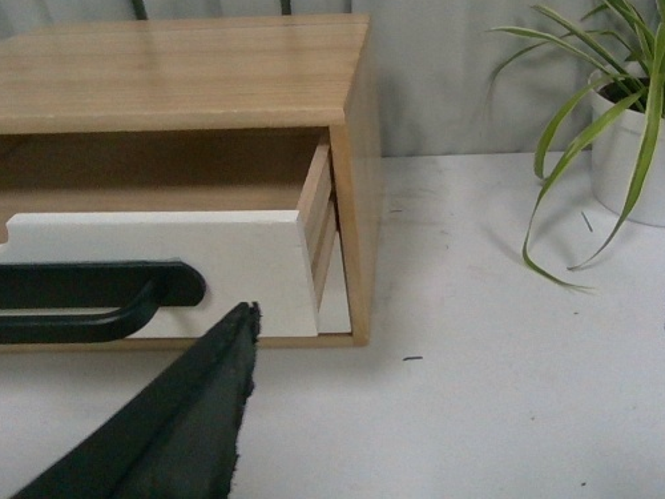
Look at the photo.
I need to move sideways to line up with the black handle, and the move is 4.8 in to the left.
Along the tool axis, the black handle sits beyond the tool tip by 4.8 in.
